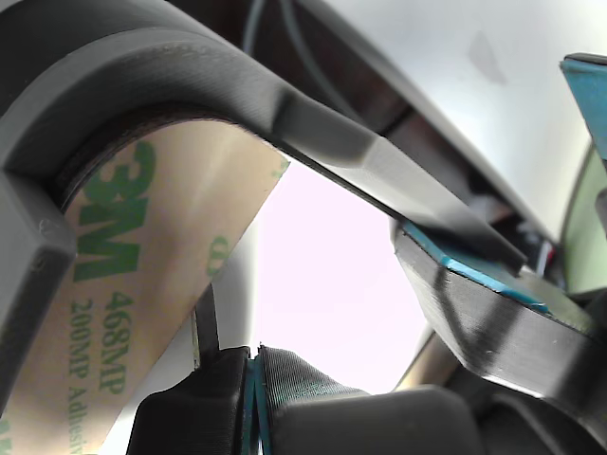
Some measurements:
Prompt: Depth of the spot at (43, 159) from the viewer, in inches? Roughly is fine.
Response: About 4 inches.

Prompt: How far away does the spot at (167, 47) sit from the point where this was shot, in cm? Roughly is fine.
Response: Roughly 10 centimeters from the viewpoint.

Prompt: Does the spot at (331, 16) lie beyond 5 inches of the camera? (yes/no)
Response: yes

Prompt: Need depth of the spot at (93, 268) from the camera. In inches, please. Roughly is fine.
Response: Estimated at 4 inches.

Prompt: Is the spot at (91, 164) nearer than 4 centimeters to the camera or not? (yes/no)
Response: no

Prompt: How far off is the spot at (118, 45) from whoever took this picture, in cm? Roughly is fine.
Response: Approximately 9 centimeters.

